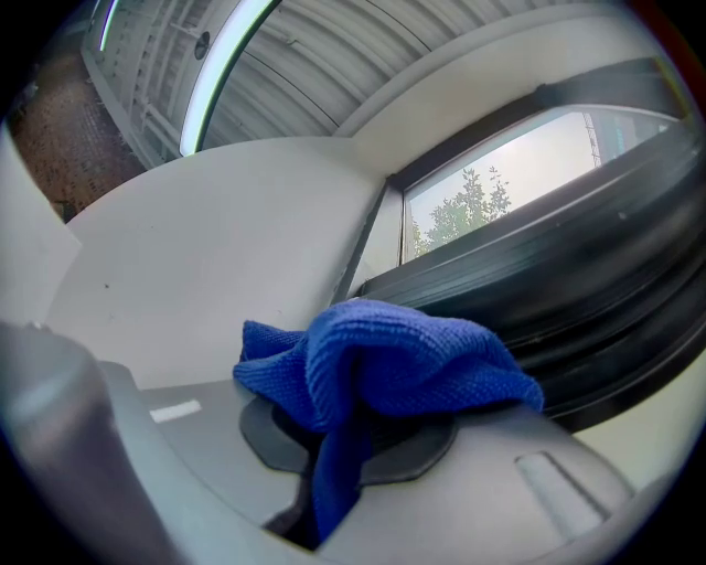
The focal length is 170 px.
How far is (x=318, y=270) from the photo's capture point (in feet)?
0.755

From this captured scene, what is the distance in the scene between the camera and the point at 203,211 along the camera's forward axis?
5.42 inches

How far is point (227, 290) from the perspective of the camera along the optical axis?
0.137m

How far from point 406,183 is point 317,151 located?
0.554 meters

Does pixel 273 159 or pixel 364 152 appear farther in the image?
pixel 364 152

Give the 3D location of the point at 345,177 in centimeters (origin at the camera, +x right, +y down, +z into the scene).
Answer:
(-1.9, -28.8, 42.9)

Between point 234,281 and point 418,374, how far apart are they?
170 mm

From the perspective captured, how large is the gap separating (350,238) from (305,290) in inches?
6.25

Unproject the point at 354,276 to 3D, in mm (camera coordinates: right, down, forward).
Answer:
(3, -4, 226)

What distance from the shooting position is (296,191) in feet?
0.850

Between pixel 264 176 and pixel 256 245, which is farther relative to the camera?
pixel 264 176

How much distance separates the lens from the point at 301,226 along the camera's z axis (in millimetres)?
239

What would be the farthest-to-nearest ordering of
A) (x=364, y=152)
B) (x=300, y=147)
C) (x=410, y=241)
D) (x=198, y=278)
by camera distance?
(x=364, y=152) → (x=410, y=241) → (x=300, y=147) → (x=198, y=278)

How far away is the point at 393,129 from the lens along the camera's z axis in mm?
626

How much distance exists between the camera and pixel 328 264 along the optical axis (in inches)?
9.85

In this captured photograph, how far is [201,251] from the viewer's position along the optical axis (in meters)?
0.127

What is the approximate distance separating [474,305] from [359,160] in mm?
725
